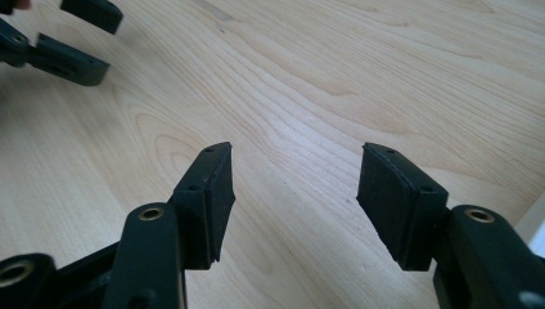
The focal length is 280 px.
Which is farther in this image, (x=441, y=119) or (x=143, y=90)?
(x=143, y=90)

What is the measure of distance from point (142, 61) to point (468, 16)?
292 millimetres

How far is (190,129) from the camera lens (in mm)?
205

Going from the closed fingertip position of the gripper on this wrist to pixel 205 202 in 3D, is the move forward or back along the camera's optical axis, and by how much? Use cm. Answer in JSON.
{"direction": "back", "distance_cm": 3.9}

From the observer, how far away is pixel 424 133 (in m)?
0.188

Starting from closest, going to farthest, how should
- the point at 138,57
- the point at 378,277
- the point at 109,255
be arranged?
the point at 109,255 → the point at 378,277 → the point at 138,57

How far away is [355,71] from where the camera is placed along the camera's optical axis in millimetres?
221

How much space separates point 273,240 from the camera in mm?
160

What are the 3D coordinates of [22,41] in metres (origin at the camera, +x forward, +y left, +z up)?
(0.164, 0.147, 0.066)

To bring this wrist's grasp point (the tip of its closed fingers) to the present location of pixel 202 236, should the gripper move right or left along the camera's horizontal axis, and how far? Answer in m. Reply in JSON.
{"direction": "left", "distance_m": 0.028}

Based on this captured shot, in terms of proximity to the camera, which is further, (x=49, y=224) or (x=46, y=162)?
(x=46, y=162)

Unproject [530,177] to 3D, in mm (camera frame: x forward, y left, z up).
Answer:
(168, -156, -14)

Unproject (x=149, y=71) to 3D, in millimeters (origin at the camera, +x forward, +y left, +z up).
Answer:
(241, 106, 72)

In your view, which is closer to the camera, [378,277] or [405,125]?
[378,277]

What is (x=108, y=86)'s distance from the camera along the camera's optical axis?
0.770 ft

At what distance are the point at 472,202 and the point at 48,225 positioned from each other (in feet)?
0.851

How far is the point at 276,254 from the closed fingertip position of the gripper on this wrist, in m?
0.066

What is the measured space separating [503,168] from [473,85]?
69mm

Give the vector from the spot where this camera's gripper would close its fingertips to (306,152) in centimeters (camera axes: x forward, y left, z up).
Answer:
(7.5, -1.4, 0.8)

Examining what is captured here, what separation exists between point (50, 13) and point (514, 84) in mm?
432

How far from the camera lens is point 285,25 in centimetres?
25.8

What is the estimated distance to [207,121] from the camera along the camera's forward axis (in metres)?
0.207

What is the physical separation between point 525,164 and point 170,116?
240 mm

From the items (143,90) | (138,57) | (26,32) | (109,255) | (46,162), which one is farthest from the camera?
(26,32)

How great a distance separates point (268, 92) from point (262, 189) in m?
0.082

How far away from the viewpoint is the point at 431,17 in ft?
0.814

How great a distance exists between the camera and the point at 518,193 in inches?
6.43
